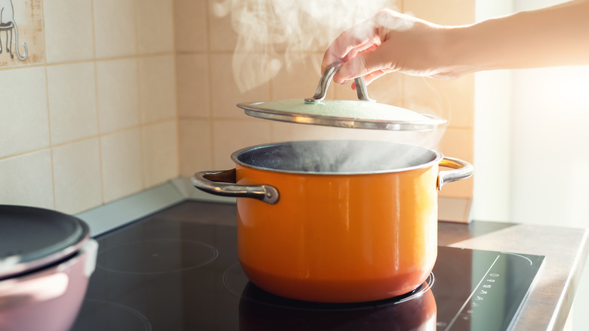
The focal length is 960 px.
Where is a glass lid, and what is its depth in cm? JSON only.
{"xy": [343, 109], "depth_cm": 96.9}
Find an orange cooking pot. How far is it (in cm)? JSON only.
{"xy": [335, 215], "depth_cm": 94.0}
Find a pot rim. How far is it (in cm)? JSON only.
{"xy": [359, 172], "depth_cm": 93.4}
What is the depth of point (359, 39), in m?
1.081
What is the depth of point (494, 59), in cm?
101.0
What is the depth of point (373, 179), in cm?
93.6
